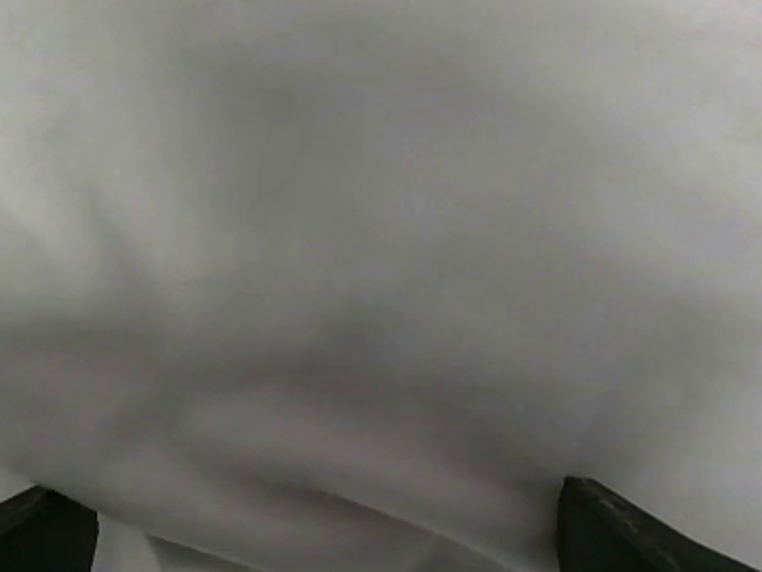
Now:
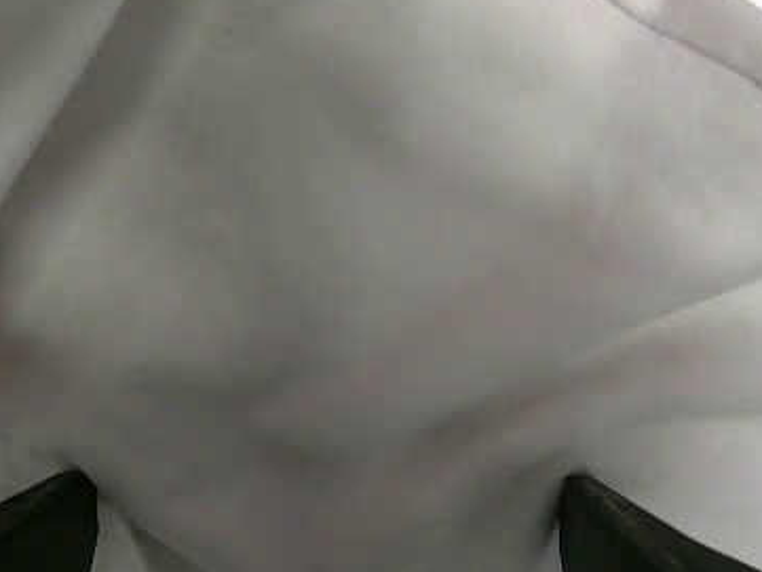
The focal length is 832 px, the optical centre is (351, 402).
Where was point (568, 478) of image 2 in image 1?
on the gripper
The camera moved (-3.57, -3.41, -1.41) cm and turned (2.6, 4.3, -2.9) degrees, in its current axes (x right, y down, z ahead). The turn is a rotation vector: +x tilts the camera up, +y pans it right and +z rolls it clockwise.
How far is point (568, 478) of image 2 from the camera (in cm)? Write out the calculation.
Match in image 1: it moves with the camera, so can't triangulate
Estimated depth ~ 14.3 cm
